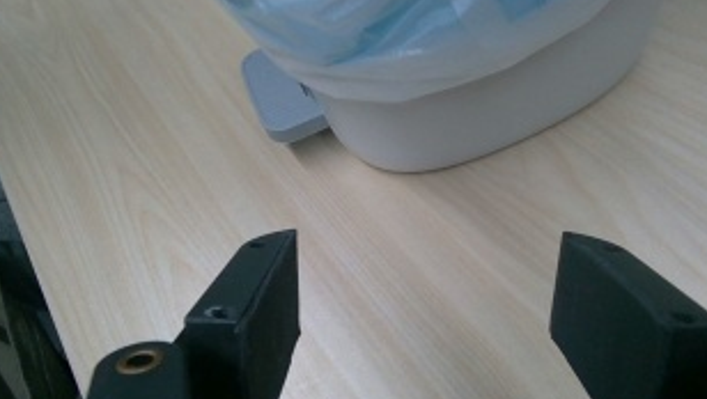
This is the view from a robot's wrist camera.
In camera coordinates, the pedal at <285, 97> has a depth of 10.5 inches.
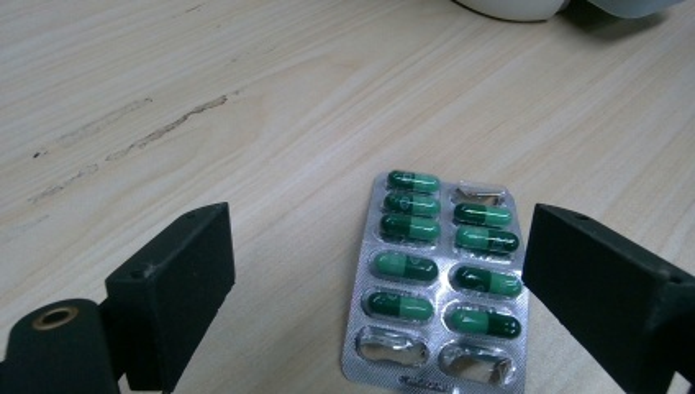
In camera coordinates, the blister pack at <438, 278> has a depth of 4.9 inches.
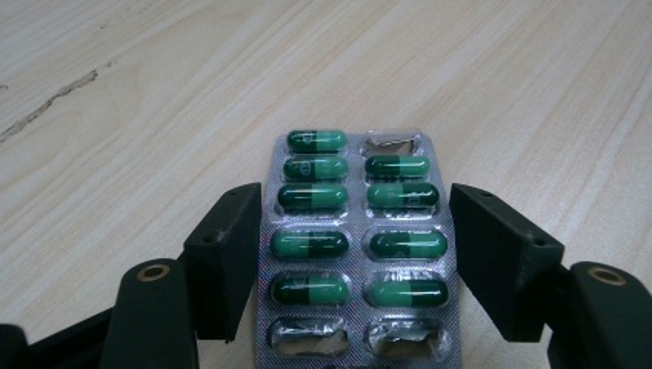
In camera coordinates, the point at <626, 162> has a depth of 4.7 inches.
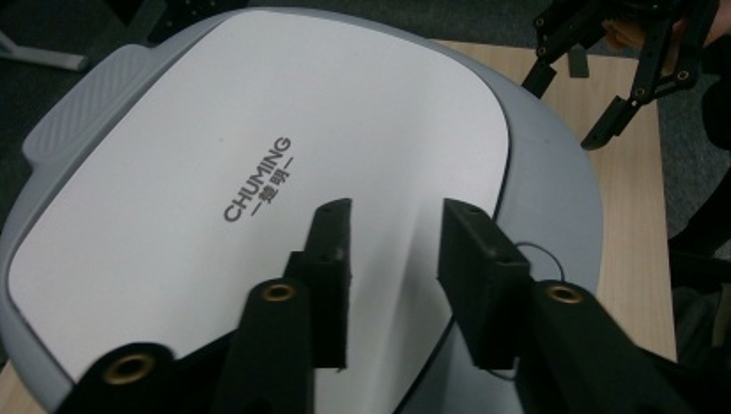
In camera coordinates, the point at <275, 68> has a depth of 6.5 inches.
